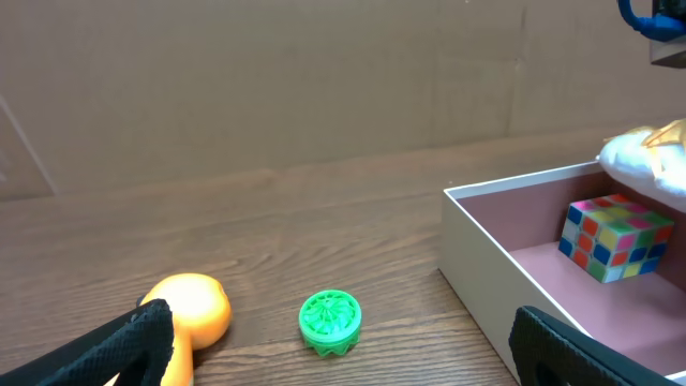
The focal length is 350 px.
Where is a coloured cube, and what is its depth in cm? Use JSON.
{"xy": [616, 236], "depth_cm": 29.1}
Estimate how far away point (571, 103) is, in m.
0.628
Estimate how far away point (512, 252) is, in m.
0.362
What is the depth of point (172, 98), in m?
0.521
